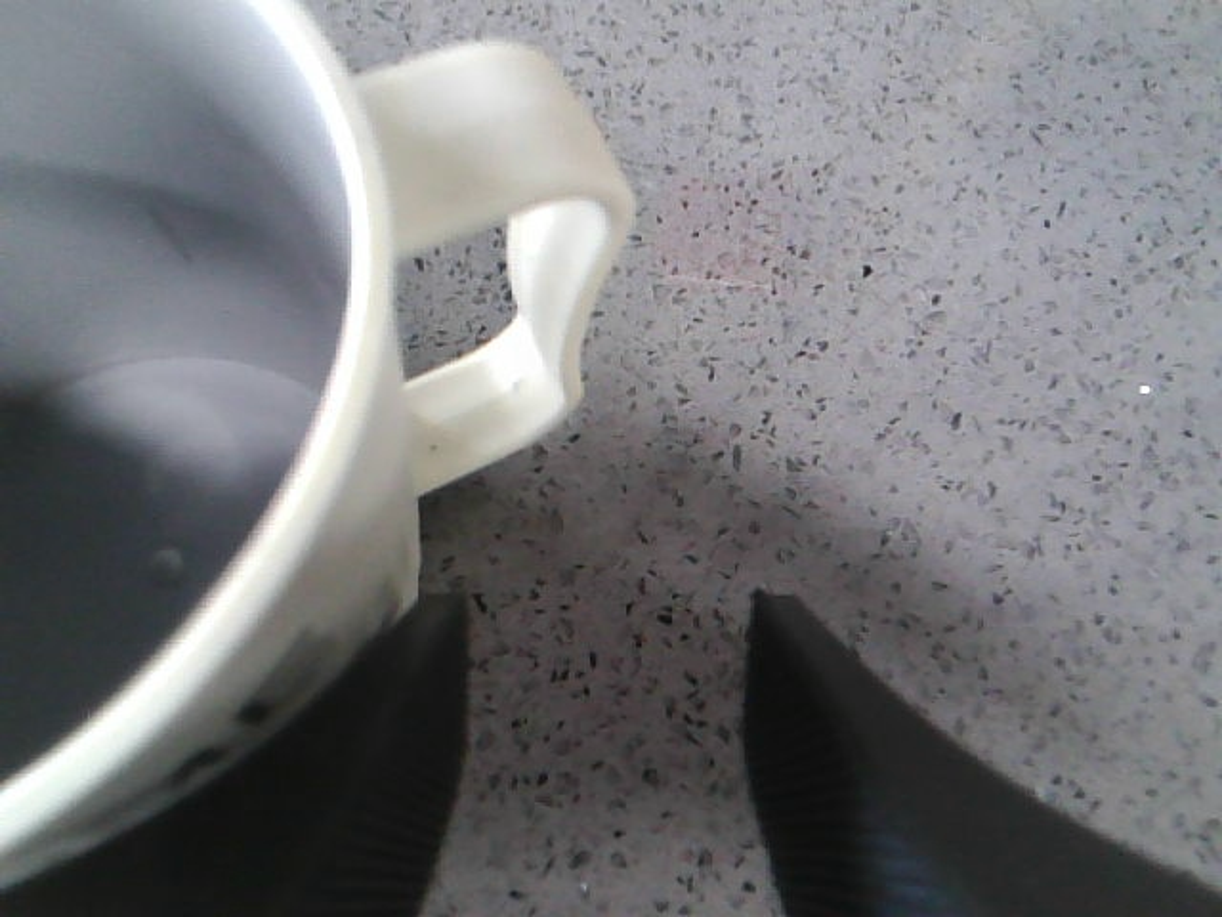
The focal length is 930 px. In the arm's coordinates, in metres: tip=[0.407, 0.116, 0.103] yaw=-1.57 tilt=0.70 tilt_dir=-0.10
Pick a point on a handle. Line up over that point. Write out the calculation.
Handle: pixel (485, 138)
Where the gripper would land: (602, 710)
Offset right in the image ~ -0.017 m
Offset up in the image ~ 0.055 m
Image right, in the arm's axes = (cos(yaw), sin(yaw)) = (cos(-1.57), sin(-1.57)) = (0.001, -1.000)
Image up, in the arm's axes = (-sin(yaw), cos(yaw)) = (1.000, 0.001)
Move = offset right * image right + offset up * image up = -0.017 * (0.001, -1.000) + 0.055 * (1.000, 0.001) = (0.055, 0.017) m
Goal = tip + move = (0.407, 0.116) + (0.055, 0.017) = (0.462, 0.133) m
Distance to move = sqrt(0.055**2 + 0.017**2) = 0.058 m
Lined up already (within 0.02 m)? 0.058 >= 0.02, so no
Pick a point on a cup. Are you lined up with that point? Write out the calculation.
Cup: pixel (222, 449)
Where the gripper would land: (602, 710)
Offset right in the image ~ -0.065 m
Offset up in the image ~ 0.044 m
Image right, in the arm's axes = (cos(yaw), sin(yaw)) = (cos(-1.57), sin(-1.57)) = (0.001, -1.000)
Image up, in the arm's axes = (-sin(yaw), cos(yaw)) = (1.000, 0.001)
Move = offset right * image right + offset up * image up = -0.065 * (0.001, -1.000) + 0.044 * (1.000, 0.001) = (0.044, 0.065) m
Goal = tip + move = (0.407, 0.116) + (0.044, 0.065) = (0.451, 0.181) m
Distance to move = sqrt(0.044**2 + 0.065**2) = 0.078 m
Lined up (within 0.02 m)? 0.078 >= 0.02, so no
